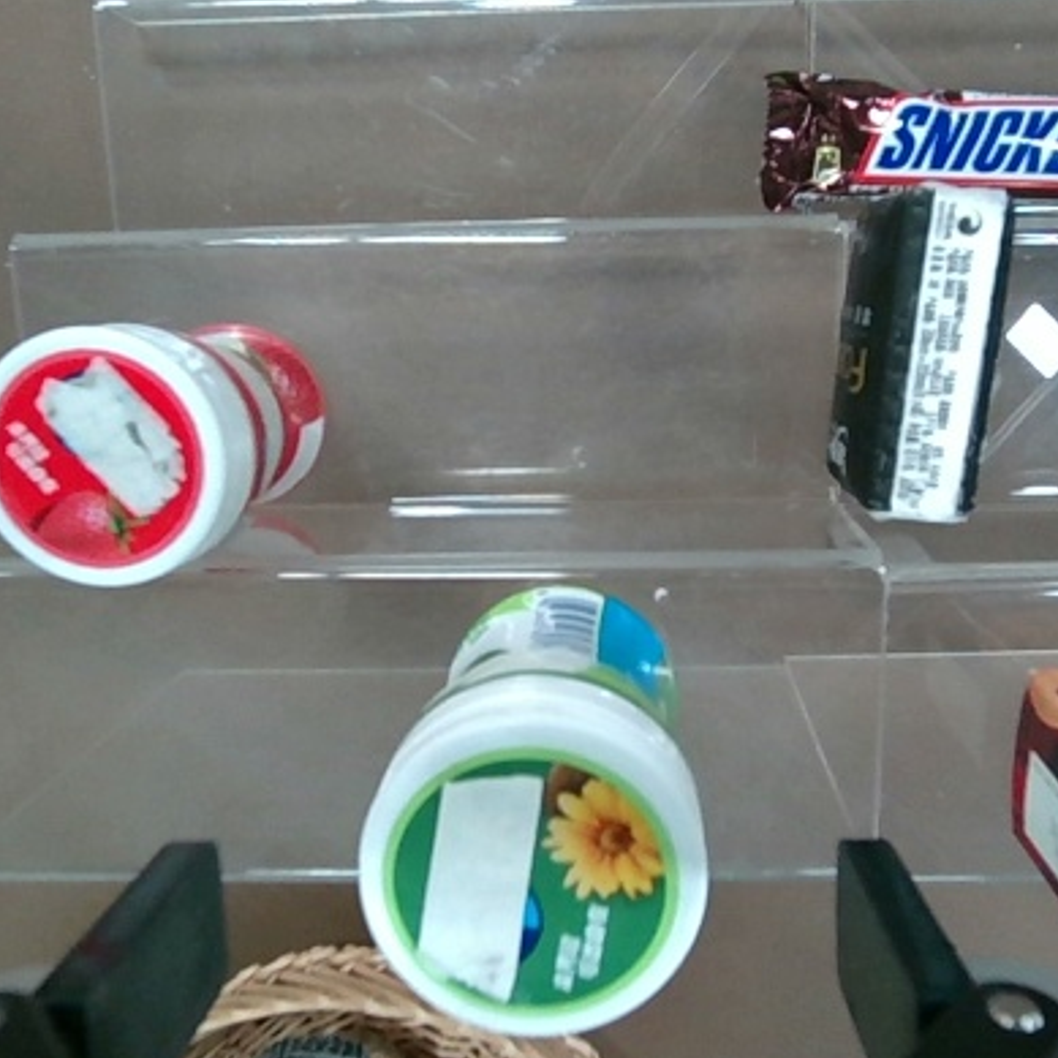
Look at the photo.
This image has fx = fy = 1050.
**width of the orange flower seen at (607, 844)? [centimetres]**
1.3 centimetres

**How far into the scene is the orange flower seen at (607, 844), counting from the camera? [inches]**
6.3 inches

